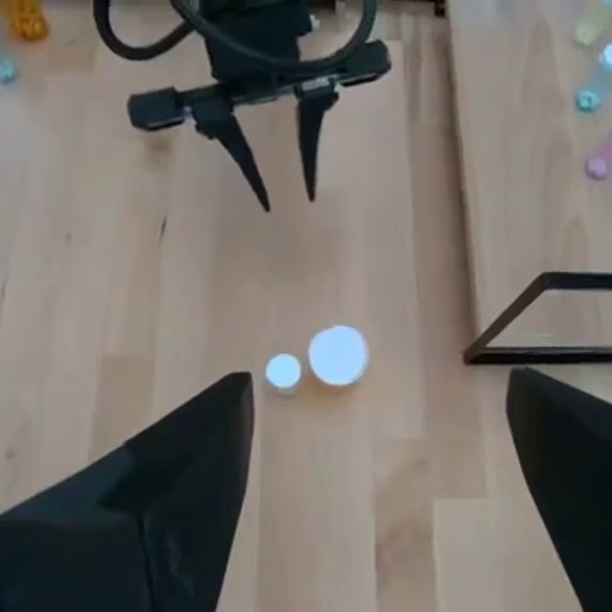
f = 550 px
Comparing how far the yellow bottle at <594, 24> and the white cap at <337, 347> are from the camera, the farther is the yellow bottle.
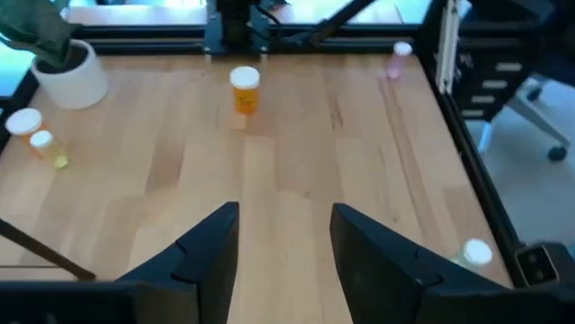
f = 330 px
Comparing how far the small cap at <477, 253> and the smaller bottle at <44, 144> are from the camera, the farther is the smaller bottle.
